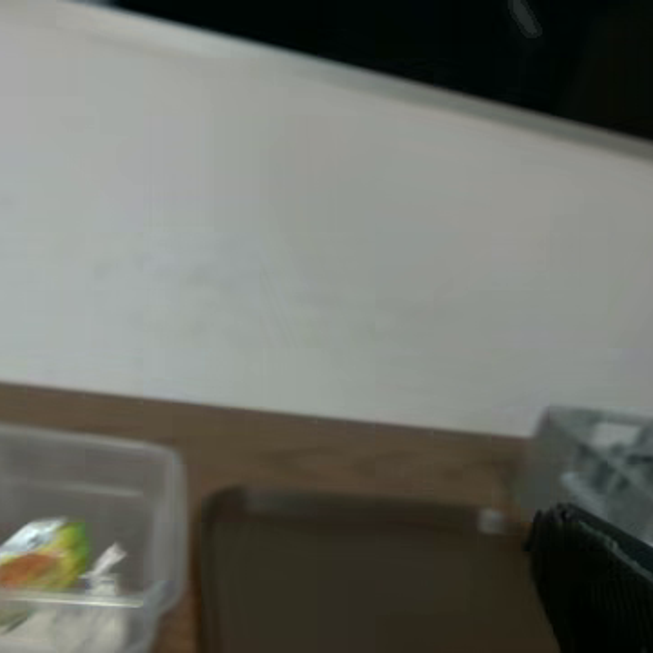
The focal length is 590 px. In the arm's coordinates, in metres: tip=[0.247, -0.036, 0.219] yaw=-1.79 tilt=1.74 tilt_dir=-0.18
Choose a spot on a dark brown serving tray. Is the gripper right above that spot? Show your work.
Dark brown serving tray: pixel (350, 574)
Where the gripper would land: below the image
Offset right in the image ≈ 0.114 m
Offset up in the image ≈ 0.288 m
Image right, in the arm's axes = (cos(yaw), sin(yaw)) = (cos(-1.79), sin(-1.79)) = (-0.217, -0.976)
Image up, in the arm's axes = (-sin(yaw), cos(yaw)) = (0.976, -0.217)
Move = offset right × image right + offset up × image up = 0.114 × (-0.217, -0.976) + 0.288 × (0.976, -0.217) = (0.256, -0.174) m
New position = tip + move = (0.247, -0.036) + (0.256, -0.174) = (0.503, -0.210) m
Distance to move = √(0.256² + (-0.174)²) = 0.310 m
Lined up (within 0.02 m)? 0.310 ≥ 0.02, so no
